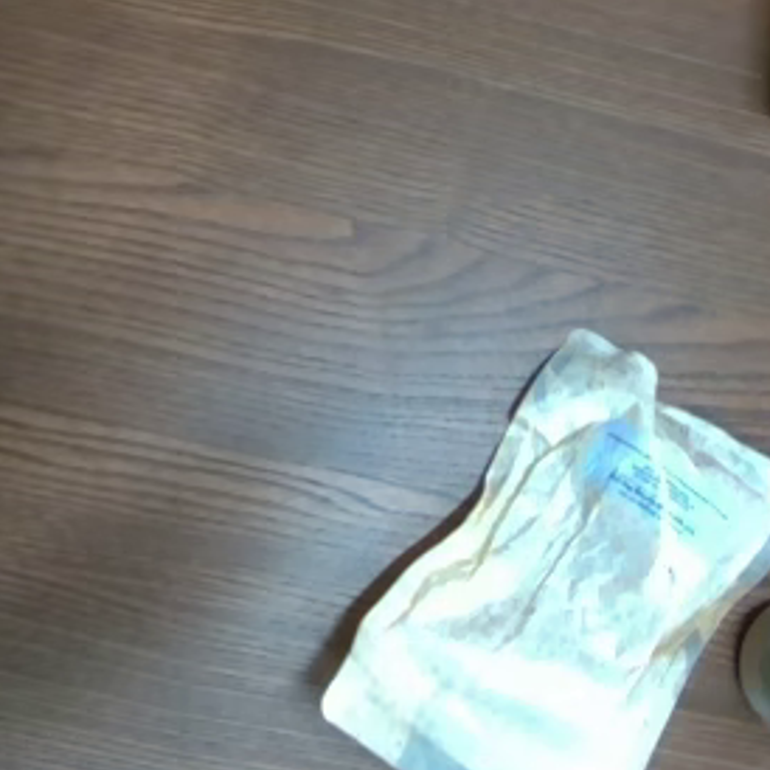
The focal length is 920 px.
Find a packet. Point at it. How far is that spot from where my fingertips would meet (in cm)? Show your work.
Where the fingertips would meet: pixel (351, 666), depth ≈ 9.5 cm
Packet: pixel (535, 636), depth ≈ 41.4 cm
Forward = object depth - fingertip depth = 41.4 - 9.5 = 31.9 cm
Right of the fingertips ≈ 8.0 cm
Down from the fingertips ≈ 9.9 cm
Distance = √(forward² + right² + down²) = √(31.9² + 8.0² + 9.9²) = 34.3 cm
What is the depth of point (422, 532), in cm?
44.0
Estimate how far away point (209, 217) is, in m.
0.446
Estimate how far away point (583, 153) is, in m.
0.480
